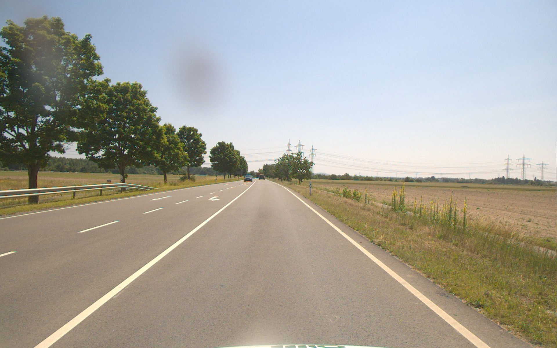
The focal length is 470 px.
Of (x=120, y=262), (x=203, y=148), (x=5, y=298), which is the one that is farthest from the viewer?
(x=203, y=148)

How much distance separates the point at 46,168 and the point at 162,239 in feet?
59.3

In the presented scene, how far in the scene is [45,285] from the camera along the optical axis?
631cm

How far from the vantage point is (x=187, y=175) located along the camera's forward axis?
71.6m

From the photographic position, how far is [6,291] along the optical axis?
6.01m

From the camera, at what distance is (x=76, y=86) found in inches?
941

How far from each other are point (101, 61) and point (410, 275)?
2279 cm

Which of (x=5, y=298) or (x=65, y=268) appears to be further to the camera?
(x=65, y=268)

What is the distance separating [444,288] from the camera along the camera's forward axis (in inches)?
249

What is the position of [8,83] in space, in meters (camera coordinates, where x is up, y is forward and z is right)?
(4.39, 24.55, -14.39)

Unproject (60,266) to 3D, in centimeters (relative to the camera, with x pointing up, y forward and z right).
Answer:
(-147, 752, -357)

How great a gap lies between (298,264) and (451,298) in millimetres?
2828

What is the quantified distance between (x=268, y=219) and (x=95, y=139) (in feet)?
93.4

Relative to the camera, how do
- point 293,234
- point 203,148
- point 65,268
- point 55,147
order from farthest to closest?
point 203,148
point 55,147
point 293,234
point 65,268

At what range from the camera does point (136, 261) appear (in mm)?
8149

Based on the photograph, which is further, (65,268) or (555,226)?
(555,226)

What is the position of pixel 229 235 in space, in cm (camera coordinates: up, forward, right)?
(-156, 1197, -138)

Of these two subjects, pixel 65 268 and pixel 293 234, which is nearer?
pixel 65 268

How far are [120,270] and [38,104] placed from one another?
19.4 m

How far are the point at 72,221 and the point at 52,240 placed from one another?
4352mm

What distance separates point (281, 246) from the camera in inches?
387

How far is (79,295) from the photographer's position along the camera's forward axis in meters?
5.81

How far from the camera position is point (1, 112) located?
26.2 meters
